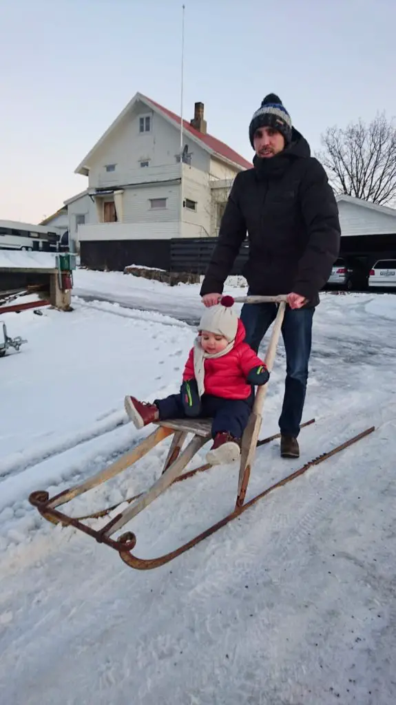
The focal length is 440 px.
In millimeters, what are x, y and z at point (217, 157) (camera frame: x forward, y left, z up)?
(24469, -1110, 10851)

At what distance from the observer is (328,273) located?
2.72 meters

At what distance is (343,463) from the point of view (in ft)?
10.1

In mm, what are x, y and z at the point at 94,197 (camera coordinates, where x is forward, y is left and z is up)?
(25750, 6082, 9083)

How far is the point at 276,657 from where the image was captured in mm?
1571

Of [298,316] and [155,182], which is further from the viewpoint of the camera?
[155,182]

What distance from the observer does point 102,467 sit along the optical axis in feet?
10.1

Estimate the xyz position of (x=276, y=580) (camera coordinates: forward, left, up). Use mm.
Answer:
(1954, -348, -1010)

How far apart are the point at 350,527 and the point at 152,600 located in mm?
1116

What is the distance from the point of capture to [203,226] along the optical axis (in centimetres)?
2502

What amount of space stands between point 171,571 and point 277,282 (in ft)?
6.26

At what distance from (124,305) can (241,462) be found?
9.05 m

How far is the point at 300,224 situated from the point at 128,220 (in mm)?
23681

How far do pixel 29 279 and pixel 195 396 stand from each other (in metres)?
7.46

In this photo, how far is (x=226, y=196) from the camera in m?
24.0

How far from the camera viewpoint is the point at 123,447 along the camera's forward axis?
3.43 metres

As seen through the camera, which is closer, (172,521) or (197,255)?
(172,521)

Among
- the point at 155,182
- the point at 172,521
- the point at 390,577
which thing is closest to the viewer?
the point at 390,577

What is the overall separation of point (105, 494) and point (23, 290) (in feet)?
22.9

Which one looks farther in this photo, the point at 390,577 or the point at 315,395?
the point at 315,395

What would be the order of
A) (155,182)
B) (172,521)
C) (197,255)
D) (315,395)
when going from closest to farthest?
(172,521) < (315,395) < (197,255) < (155,182)

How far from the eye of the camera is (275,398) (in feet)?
14.6

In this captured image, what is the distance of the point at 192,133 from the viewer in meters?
24.6
